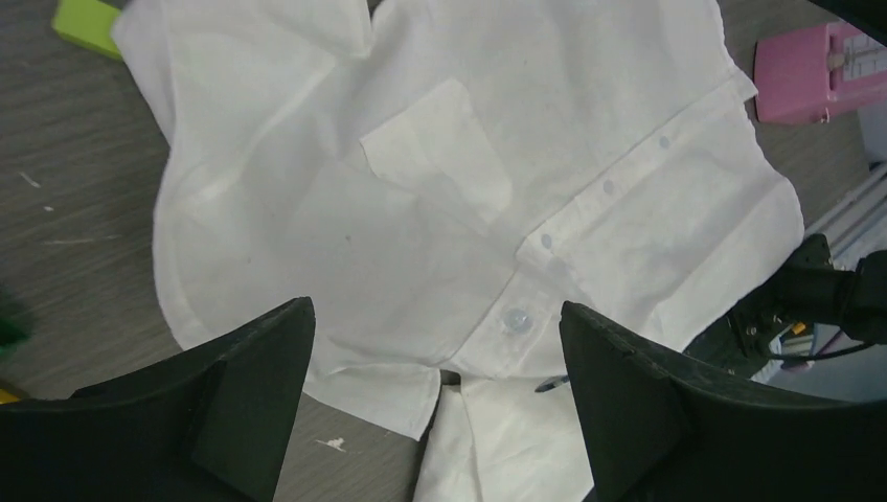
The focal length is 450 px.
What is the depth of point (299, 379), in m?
0.133
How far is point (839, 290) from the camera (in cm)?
47.5
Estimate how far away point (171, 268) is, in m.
0.237
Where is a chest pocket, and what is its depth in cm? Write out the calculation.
Position in the image: (429, 151)
Opposite edges: (406, 110), (487, 229)
Size in pixels = √((487 - 406)² + (229 - 110)²) = 144 px
Physical size ≈ 11.0 cm
Distance from the camera = focal length × physical size / size in pixels = 450 × 11.0 / 144 = 34.4 cm
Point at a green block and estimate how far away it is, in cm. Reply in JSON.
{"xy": [87, 26], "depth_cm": 25.0}
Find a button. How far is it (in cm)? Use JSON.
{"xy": [519, 321], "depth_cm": 24.4}
